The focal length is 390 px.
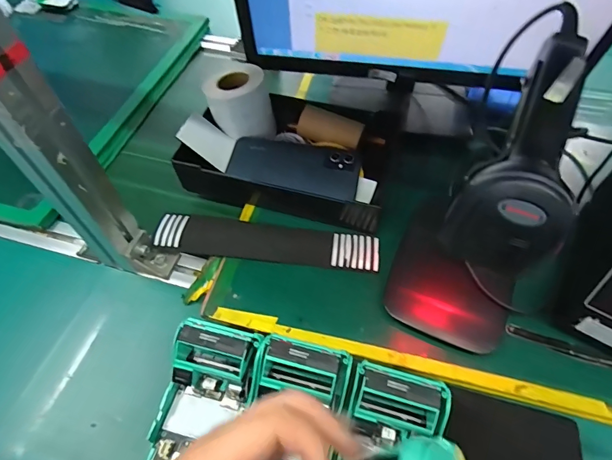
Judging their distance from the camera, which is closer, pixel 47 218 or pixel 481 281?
pixel 481 281

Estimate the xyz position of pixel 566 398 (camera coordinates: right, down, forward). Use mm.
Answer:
(239, 154, 358)

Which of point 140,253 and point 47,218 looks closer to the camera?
point 140,253

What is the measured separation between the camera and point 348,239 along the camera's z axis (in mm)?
451

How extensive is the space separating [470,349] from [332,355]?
0.147 m

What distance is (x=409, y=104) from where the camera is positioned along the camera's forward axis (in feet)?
1.936

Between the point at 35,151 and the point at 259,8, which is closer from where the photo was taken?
the point at 35,151

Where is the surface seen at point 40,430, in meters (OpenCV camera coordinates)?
(-0.242, 0.182, 0.370)

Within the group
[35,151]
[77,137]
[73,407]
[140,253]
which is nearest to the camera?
[35,151]

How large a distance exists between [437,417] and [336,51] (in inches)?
16.91

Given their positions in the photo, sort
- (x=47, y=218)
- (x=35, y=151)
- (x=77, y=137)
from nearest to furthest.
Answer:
(x=35, y=151) → (x=77, y=137) → (x=47, y=218)

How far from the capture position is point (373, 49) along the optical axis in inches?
19.31

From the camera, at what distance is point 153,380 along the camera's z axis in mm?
397

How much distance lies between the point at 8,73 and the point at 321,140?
1.056 feet

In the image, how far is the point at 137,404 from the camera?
38.6 centimetres

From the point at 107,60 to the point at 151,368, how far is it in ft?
3.375

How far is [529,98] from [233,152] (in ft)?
1.109

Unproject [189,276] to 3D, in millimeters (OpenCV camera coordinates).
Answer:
(-136, 54, 464)

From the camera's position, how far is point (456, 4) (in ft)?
1.377

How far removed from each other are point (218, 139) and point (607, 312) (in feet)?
1.459

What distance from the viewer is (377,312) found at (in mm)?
403

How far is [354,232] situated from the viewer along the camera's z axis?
46.0 cm

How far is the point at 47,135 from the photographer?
11.86 inches
